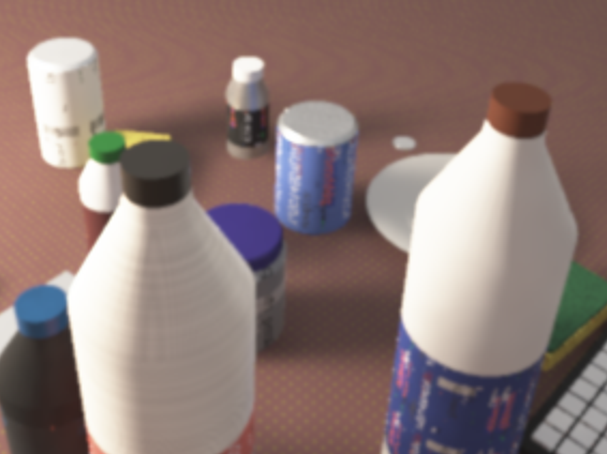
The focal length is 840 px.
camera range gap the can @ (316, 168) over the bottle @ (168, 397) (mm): 358
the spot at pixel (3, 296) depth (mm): 731
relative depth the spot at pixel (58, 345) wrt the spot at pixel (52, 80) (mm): -303
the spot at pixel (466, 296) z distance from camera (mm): 448
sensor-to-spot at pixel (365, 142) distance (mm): 933
